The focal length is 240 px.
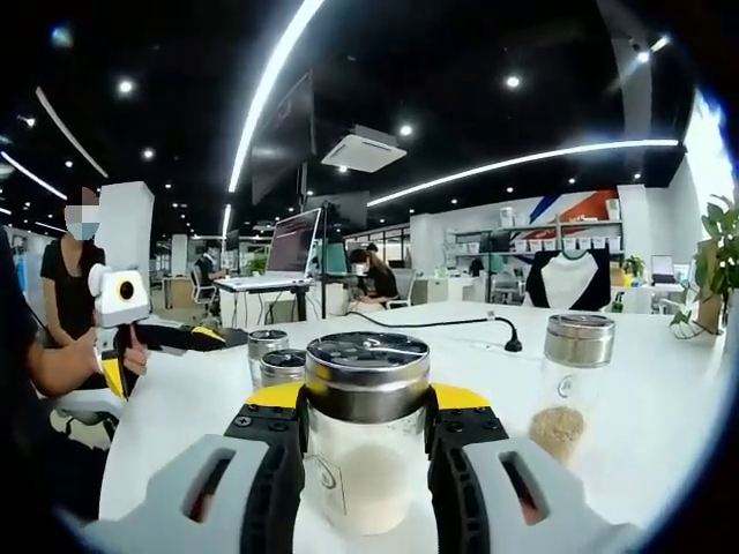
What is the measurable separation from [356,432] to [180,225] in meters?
6.981

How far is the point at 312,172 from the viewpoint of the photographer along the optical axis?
4303 millimetres

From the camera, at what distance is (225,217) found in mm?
5166

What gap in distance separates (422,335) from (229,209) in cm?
638.3

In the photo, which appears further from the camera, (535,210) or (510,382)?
(535,210)

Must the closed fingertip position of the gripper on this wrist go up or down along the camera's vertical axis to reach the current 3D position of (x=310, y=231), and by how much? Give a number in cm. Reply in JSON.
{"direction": "up", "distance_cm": 20.6}

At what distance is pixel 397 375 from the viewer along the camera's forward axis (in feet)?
0.282

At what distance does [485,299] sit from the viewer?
3.782 m

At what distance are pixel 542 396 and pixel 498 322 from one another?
58.4cm

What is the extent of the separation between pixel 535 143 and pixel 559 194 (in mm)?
1592

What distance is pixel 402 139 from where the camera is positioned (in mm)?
3326

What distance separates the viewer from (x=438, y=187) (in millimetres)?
4974

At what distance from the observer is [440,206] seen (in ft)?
17.581

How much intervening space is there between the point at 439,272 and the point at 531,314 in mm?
3337

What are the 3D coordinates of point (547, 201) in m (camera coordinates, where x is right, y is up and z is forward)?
(3.765, 1.575, 3.884)

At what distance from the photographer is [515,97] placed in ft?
6.331

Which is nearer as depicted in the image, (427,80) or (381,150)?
(427,80)

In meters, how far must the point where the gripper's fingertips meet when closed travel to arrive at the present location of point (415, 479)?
0.096

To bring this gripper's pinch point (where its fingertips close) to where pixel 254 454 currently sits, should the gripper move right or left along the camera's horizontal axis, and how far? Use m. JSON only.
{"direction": "left", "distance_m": 0.042}

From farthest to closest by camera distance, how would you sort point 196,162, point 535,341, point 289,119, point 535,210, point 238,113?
point 535,210
point 196,162
point 238,113
point 289,119
point 535,341

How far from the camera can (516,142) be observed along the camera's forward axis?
2.905 meters

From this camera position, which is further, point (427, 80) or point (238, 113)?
point (238, 113)

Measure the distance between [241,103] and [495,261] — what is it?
4.198 metres

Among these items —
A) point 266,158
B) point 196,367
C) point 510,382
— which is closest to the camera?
point 510,382

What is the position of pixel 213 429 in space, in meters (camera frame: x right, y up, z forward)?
(-0.150, -0.149, 0.167)

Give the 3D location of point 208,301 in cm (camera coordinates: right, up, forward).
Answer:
(-229.6, -36.2, 298.0)

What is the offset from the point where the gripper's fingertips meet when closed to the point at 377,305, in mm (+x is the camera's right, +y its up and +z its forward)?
(79, -211, 2151)
